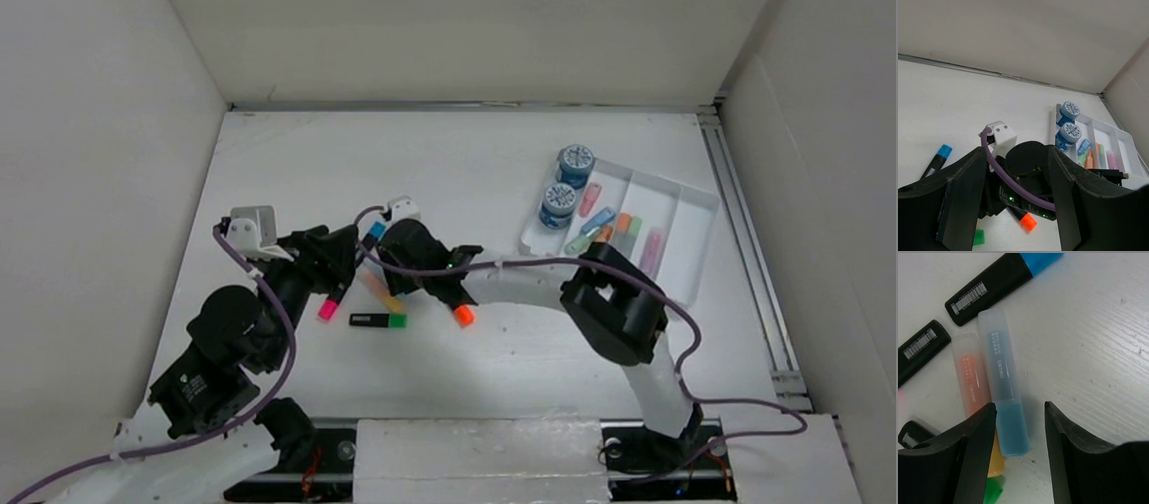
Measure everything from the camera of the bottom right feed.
<question>Find out if the spot at pixel (983, 447) is farther than 2 inches from the camera</question>
<answer>yes</answer>
<question>What distance is the tabletop @ (1120, 331) from the camera at?</question>
<answer>6.0 inches</answer>
<question>Estimate the camera's range to the blue pen @ (1002, 383).</question>
<answer>6.4 inches</answer>
<question>i need the depth for the orange pen @ (969, 378)</question>
<answer>6.6 inches</answer>
<question>How far back from the lens is the spot at pixel (989, 285)?</question>
<answer>6.2 inches</answer>
<question>What depth would a depth sensor at the camera report for the spot at pixel (1034, 322)?</question>
<answer>6.5 inches</answer>
<question>What's the range from the camera to the spot at pixel (1038, 476)?</question>
<answer>6.7 inches</answer>
